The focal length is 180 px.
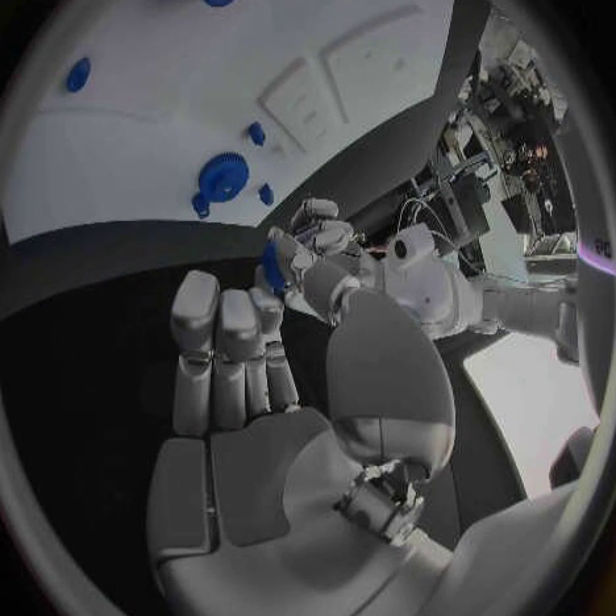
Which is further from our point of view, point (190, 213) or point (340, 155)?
point (340, 155)

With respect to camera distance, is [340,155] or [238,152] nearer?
[238,152]

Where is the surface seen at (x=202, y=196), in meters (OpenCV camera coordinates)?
(-0.127, -0.108, 0.174)

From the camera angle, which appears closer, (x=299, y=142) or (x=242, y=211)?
(x=299, y=142)

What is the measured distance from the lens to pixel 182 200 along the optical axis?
0.545 feet

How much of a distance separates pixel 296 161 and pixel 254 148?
7.9 cm

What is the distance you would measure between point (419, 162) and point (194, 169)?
596 mm

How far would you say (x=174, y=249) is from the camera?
0.803 ft

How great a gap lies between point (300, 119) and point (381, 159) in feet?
0.914

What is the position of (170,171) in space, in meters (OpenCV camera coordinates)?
(-0.134, -0.108, 0.123)

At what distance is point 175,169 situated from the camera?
4.90 inches

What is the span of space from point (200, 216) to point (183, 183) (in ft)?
0.139

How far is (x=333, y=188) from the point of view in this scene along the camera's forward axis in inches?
14.91

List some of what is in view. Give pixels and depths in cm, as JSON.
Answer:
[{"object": "blue gear", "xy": [224, 178], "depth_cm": 16.0}]

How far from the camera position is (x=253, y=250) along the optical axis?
47.8cm

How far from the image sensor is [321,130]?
18.3 cm

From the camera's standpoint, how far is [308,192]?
34.4cm

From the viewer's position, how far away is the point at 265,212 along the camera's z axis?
0.317 meters
